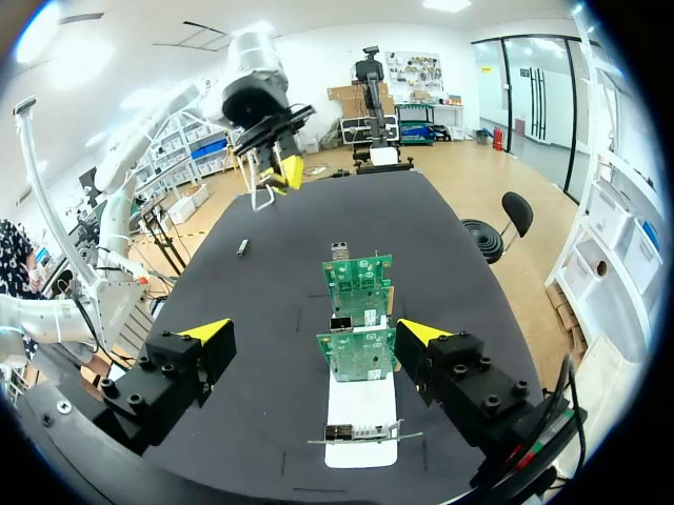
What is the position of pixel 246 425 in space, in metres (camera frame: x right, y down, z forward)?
(-0.098, 0.231, 0.202)

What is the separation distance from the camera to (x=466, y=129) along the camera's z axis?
329.7cm

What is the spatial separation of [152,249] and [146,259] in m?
0.202

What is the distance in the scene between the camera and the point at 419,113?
3.127m

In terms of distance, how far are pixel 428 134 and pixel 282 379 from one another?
13.117ft

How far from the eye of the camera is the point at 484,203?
5.559 feet

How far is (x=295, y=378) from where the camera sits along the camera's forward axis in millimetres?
255

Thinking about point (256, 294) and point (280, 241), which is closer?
point (256, 294)

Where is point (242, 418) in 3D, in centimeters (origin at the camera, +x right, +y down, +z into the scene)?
(-10.5, 22.6, 21.1)

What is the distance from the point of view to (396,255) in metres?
0.402

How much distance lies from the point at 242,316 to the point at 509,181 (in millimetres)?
3040

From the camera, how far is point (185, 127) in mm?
3303

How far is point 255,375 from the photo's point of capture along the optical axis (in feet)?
0.866

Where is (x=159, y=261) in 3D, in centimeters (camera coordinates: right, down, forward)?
(-183.3, 17.9, 199.9)

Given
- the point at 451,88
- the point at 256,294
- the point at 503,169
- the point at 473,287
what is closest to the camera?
the point at 473,287

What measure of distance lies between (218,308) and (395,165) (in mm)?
2011

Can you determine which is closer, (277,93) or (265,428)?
(265,428)

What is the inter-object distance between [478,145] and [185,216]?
16.415 ft

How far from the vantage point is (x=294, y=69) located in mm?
2666

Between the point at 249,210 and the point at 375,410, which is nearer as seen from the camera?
the point at 375,410

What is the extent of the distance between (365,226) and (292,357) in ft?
1.048

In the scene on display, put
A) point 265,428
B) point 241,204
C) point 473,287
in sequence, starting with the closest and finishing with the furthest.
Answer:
point 265,428 < point 473,287 < point 241,204

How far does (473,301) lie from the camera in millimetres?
284
